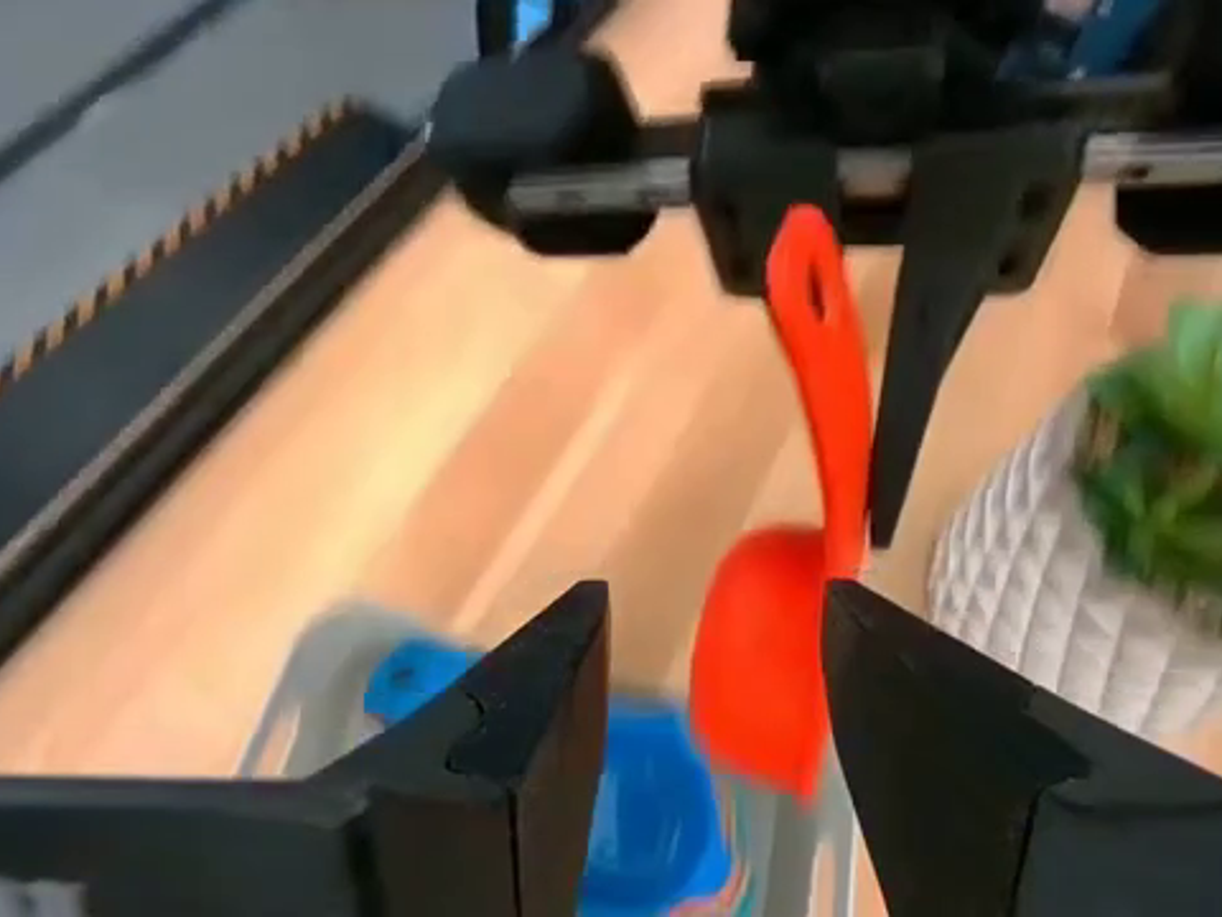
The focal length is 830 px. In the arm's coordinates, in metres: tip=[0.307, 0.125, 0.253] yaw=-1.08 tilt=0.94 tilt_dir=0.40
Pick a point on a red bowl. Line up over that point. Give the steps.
Red bowl: at (762, 655)
Spot straight below the gripper: (582, 871)
Gap right in the image ≈ 0.024 m
Gap up in the image ≈ 0.018 m
Image right, in the arm's axes = (cos(yaw), sin(yaw)) = (cos(-1.08), sin(-1.08)) = (0.471, -0.882)
Image up, in the arm's axes = (-sin(yaw), cos(yaw)) = (0.882, 0.471)
Move = gap right × image right + gap up × image up = 0.024 × (0.471, -0.882) + 0.018 × (0.882, 0.471) = (0.027, -0.013) m
New position = tip + move = (0.307, 0.125) + (0.027, -0.013) = (0.334, 0.112) m
Length of the move = √(0.027² + (-0.013)²) = 0.030 m
Already lined up (within 0.02 m)? 0.030 ≥ 0.02, so no
